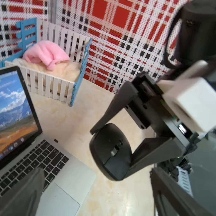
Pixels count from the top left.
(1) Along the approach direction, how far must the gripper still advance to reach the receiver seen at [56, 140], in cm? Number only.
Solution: 24.0
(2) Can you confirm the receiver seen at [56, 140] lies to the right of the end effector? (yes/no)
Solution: no
